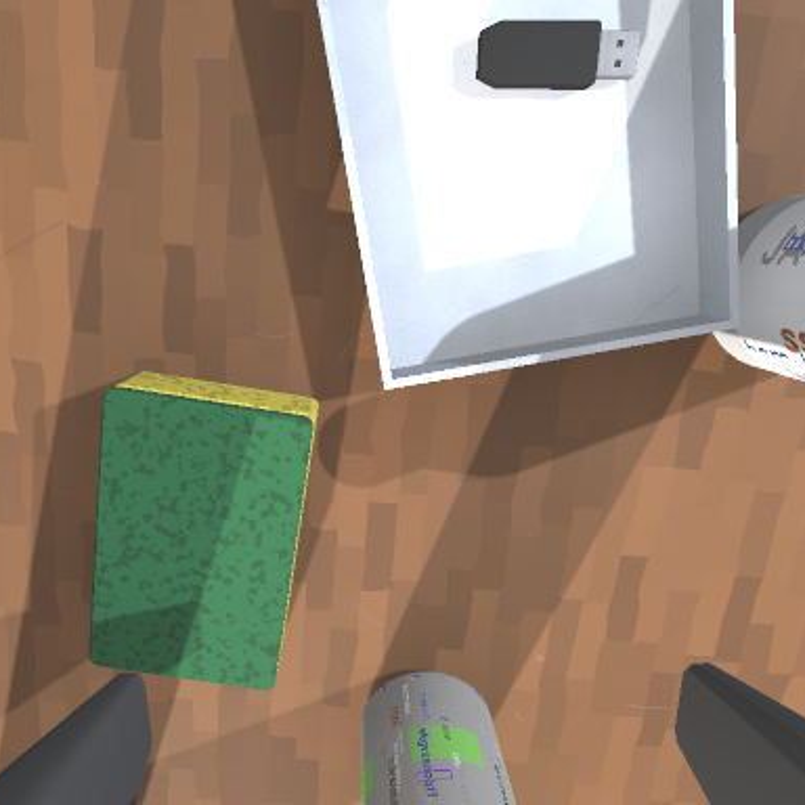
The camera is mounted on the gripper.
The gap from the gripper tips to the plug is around 7 inches.
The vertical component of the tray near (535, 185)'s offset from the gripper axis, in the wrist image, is 4 inches up.
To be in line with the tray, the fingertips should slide 2 inches to the right.
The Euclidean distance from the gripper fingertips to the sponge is 4 inches.
